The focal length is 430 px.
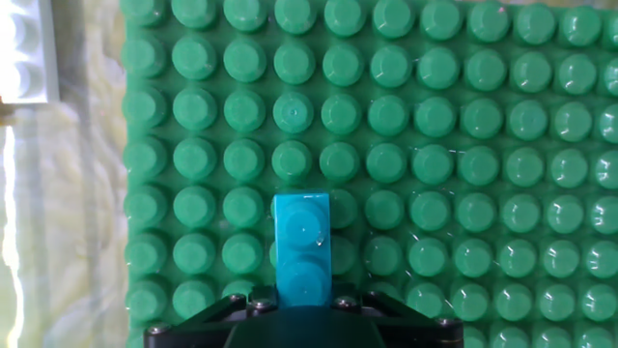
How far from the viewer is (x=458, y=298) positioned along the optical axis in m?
0.304

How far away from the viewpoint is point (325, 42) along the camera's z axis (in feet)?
0.937

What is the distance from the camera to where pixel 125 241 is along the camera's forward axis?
1.136 feet

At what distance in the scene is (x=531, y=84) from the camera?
0.291 meters

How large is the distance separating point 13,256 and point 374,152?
29.1 centimetres

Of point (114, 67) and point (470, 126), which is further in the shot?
point (114, 67)

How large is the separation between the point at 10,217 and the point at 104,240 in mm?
73

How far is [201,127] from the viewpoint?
0.925 ft

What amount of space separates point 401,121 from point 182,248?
0.545 ft

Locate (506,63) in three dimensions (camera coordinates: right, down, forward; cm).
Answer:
(13.1, -7.2, 29.4)

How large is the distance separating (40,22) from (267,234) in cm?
21.8

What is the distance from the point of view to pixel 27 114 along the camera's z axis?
0.331 metres

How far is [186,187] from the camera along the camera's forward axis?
0.946 ft

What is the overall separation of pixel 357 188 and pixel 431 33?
112 mm

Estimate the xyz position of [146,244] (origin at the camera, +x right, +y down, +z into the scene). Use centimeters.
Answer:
(-10.8, 4.8, 28.5)

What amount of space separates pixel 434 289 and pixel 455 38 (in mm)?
170

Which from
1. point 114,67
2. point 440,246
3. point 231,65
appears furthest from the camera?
point 114,67

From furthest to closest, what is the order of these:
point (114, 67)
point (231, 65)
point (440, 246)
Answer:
point (114, 67) > point (440, 246) > point (231, 65)

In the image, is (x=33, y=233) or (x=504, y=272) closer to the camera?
(x=504, y=272)

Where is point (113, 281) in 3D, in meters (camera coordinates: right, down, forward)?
(-0.158, 0.089, 0.349)

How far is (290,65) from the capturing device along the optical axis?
27.9 cm

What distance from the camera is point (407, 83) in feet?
0.956

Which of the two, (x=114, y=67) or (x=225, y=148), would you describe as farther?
(x=114, y=67)
